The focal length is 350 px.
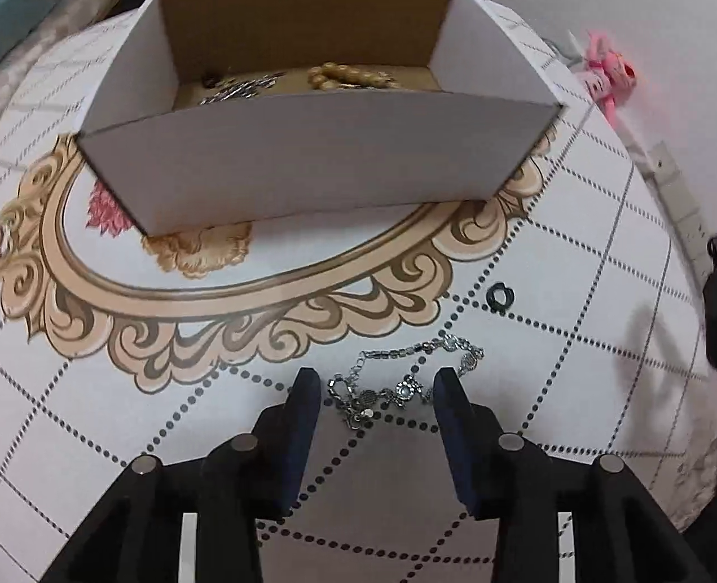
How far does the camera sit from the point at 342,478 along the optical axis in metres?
0.118

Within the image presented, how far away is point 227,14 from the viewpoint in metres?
0.135

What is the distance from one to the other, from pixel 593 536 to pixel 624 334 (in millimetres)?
150

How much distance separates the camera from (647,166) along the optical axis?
528 mm

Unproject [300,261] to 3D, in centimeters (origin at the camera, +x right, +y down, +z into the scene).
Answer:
(-2.4, -1.2, 14.4)

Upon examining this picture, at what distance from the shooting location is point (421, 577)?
10.6cm

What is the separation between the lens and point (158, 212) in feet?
0.404

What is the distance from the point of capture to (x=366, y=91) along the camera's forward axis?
0.089 meters

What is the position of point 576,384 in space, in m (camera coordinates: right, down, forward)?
(0.106, 0.046, 0.141)

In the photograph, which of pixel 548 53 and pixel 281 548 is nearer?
pixel 281 548

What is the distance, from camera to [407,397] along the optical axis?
0.131m

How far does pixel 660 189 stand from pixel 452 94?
0.780 metres

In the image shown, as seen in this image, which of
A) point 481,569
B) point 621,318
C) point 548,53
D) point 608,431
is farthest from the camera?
point 548,53

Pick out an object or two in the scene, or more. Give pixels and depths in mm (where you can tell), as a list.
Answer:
- bead bracelet (344, 74)
- box (304, 157): 114 mm
- patterned table (569, 218): 173 mm
- silver chain (404, 392)

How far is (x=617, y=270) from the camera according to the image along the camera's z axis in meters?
0.168

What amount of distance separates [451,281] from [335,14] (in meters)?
0.164

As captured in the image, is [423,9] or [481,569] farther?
[423,9]

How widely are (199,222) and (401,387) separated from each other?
11.0 cm
